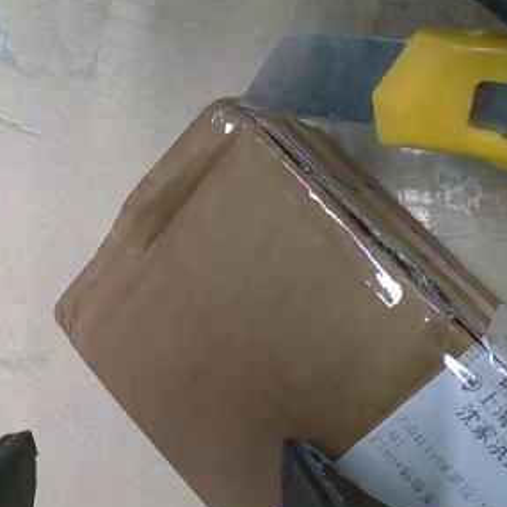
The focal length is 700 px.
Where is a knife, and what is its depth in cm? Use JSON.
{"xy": [486, 96], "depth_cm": 12.6}
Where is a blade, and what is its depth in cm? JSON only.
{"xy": [319, 75], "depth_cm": 14.2}
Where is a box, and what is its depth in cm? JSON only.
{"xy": [264, 301], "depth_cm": 14.8}
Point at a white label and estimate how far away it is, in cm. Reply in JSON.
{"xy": [474, 458], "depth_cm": 13.3}
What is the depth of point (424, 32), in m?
0.12
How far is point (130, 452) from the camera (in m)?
0.25
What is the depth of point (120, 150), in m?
0.24
